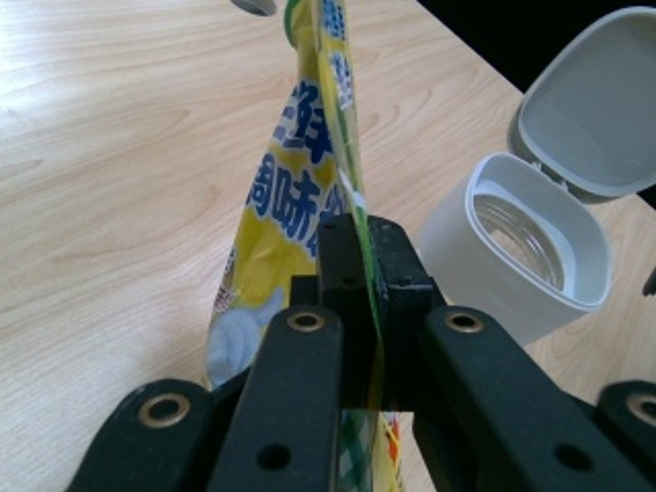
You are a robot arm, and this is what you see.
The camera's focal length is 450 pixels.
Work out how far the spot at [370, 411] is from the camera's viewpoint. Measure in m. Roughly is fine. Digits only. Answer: 0.09
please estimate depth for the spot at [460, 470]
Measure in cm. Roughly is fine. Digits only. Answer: 7
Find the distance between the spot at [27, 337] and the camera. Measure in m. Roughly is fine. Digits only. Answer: 0.18
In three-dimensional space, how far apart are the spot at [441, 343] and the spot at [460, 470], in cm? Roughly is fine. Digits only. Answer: 2
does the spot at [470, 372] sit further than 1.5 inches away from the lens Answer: Yep
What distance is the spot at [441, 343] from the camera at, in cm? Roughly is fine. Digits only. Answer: 7
